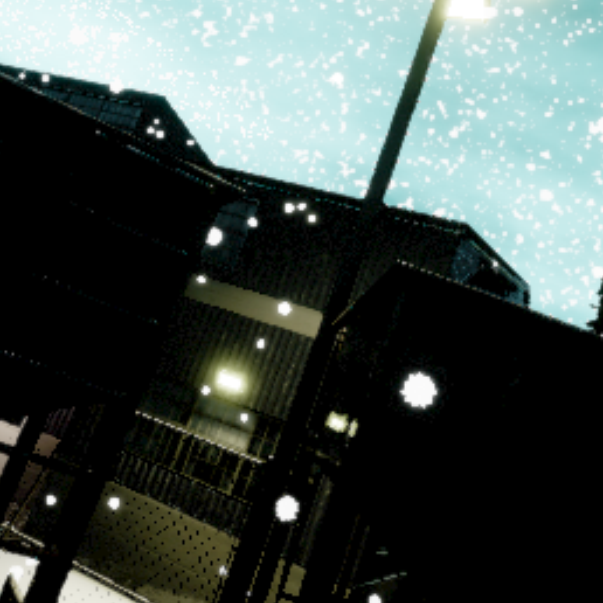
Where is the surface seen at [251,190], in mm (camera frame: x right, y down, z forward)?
(-997, -2288, 14839)

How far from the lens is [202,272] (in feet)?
48.2

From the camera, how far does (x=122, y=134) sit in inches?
140

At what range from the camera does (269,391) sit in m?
13.6

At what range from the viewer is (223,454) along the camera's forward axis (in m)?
13.8

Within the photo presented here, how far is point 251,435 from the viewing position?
44.9 ft

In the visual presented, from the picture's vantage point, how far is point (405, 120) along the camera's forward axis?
900 centimetres

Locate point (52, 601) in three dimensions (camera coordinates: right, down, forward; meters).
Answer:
(-1.09, 1.28, 3.54)

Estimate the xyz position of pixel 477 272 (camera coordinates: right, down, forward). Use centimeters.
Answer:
(376, -70, 1593)

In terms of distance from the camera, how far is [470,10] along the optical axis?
1034 cm

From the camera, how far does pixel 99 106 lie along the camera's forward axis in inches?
818

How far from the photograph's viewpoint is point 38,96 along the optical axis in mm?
3403
